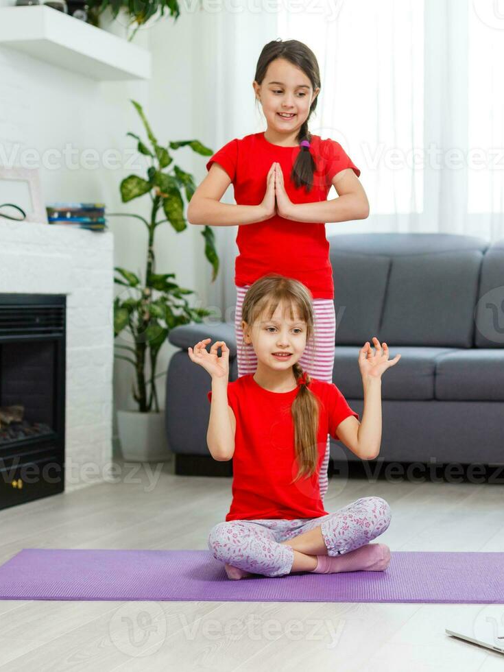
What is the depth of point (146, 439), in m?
4.31
